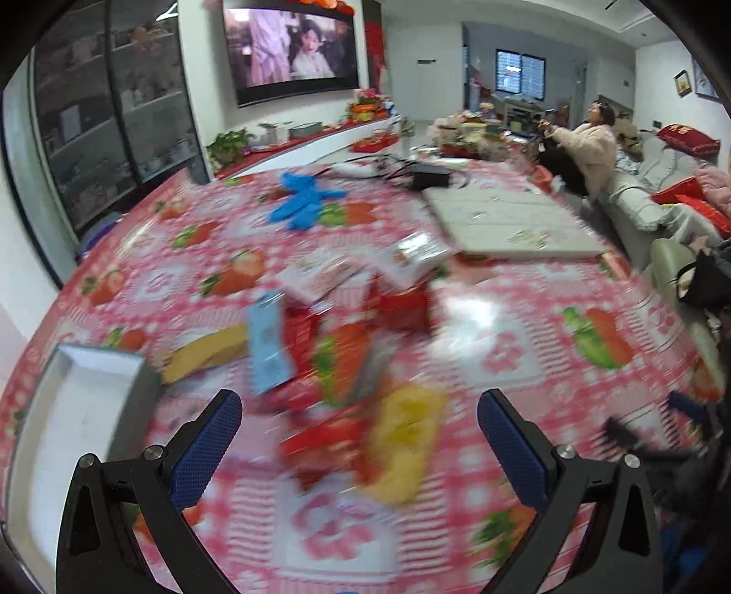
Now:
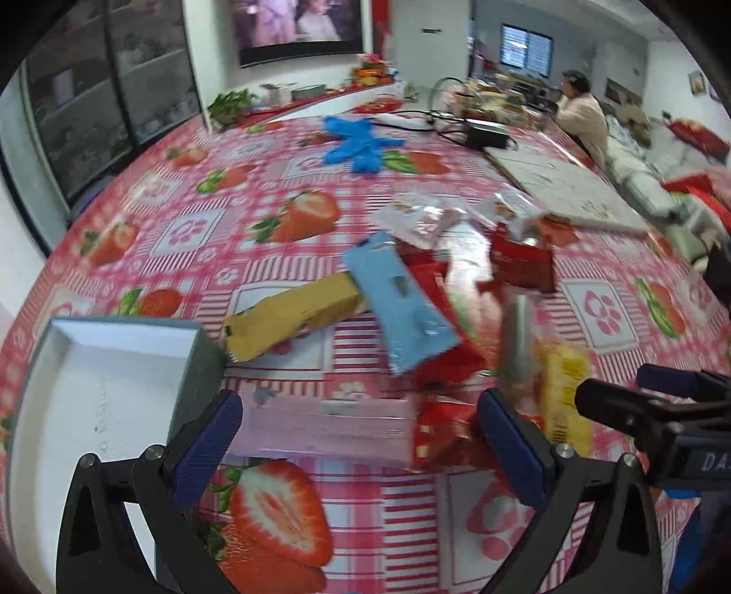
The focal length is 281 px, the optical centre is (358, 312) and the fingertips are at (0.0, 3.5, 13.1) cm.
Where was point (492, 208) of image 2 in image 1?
[390, 257]
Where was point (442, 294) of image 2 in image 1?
[302, 341]
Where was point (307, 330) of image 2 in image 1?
[212, 364]
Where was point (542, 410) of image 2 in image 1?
[368, 442]
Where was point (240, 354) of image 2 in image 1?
[168, 380]
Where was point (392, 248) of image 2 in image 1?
[277, 304]
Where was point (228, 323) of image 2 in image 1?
[167, 357]
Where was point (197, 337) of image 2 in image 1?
[143, 365]
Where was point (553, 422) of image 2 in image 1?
[373, 456]
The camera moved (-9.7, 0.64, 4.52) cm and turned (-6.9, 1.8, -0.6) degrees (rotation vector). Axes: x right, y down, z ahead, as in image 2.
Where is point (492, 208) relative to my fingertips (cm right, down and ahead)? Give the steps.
Same point in image 1: (390, 257)
Lens distortion: too large to triangulate
Depth ~ 22.3 cm
Right of the camera ~ 12.2 cm
Down from the camera ~ -9.5 cm
Offset = (right, down, depth) - fingertips = (12.2, -9.5, 22.3) - (0.0, 3.5, 13.1) = (12.2, -13.0, 9.2) cm
Between the fingers? no
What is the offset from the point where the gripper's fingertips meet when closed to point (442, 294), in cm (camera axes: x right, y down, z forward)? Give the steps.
Same point in image 1: (302, 341)
Lens distortion: small
With the camera's turn undone = (302, 341) rotated by (6.9, -1.8, 0.6) degrees = (293, 307)
Parallax in x = 293 - 442 = -149 px
Pixels from centre = 293 - 358 = -65 px
Depth = (focal length * move right - pixels from centre * move ahead) / parallax = (281 * (-9.7) - (-65) * 4.52) / (-149) = (-2725.7 - (-293.8)) / (-149) = -2431.9 / (-149) = 16.3 cm
Right of the camera = (x - centre x) * depth / focal length = (442 - 358) * 16.3 / 281 = 4.9 cm
Down from the camera = (y - centre y) * depth / focal length = (294 - 312) * 16.3 / 281 = -1.0 cm
Offset = (right, down, depth) - fingertips = (4.9, -1.0, 16.3) - (0.0, 3.5, 13.1) = (4.9, -4.5, 3.2) cm
Between the fingers? no
